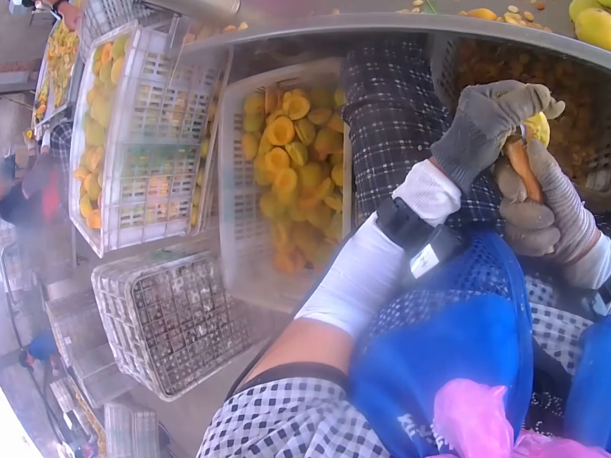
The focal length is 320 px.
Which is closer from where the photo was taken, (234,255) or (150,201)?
(150,201)

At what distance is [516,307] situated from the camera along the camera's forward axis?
195 mm

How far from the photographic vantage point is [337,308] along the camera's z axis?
1.024 ft

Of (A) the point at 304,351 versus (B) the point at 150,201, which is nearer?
(A) the point at 304,351

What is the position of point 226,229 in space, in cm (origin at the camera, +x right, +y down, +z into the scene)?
(-19.8, 0.1, 77.7)

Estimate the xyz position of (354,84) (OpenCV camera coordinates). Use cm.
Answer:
(6.0, -19.4, 38.9)

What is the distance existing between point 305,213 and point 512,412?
0.68 m

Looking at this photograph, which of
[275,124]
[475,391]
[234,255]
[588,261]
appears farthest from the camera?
[234,255]

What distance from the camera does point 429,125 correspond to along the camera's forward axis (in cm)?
36.4

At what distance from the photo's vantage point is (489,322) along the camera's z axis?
0.623 feet

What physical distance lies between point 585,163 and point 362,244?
1.770 ft

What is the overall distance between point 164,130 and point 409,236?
617 millimetres

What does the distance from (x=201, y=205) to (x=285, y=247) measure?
25.8 cm

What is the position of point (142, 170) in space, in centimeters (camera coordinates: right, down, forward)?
(-38.4, -13.8, 65.7)

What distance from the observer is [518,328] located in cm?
18.3

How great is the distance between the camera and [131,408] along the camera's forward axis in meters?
1.73

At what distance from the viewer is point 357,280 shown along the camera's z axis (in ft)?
1.02

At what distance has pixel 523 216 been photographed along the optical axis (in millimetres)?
232

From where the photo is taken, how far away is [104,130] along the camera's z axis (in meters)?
0.65

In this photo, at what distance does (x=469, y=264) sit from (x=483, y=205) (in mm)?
166

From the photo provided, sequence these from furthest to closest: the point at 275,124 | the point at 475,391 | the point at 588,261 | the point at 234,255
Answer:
the point at 234,255 > the point at 275,124 > the point at 588,261 > the point at 475,391

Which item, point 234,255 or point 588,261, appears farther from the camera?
point 234,255

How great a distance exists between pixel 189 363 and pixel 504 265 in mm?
801
